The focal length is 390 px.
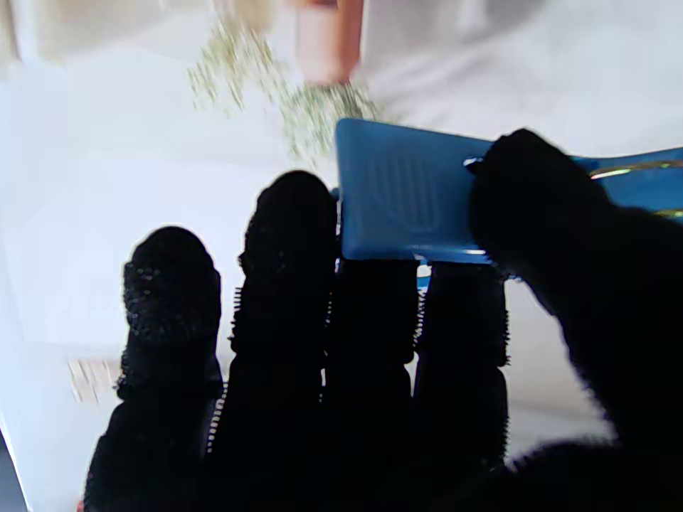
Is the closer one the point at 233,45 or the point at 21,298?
the point at 233,45

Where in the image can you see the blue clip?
[406,188]

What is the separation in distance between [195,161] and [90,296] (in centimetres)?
33.5

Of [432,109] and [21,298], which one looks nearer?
[432,109]

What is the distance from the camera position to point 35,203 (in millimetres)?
639

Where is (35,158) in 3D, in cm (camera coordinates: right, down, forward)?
(-47.4, -15.1, 60.9)

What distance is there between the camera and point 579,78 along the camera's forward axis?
49.2 centimetres

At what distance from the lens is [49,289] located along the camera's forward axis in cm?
70.8

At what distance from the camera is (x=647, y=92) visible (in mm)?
488

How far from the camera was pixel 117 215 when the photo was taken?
2.080ft

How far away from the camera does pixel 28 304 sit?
72.6 cm

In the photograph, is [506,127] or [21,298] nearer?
[506,127]

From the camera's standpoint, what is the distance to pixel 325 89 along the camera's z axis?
20.88 inches

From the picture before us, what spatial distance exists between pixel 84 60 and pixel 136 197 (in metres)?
0.197

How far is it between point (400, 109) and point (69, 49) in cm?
46.2

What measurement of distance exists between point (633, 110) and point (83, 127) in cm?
77.1

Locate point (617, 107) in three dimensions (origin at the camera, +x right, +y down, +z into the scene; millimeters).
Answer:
(365, -197, 499)

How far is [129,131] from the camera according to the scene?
0.576 m
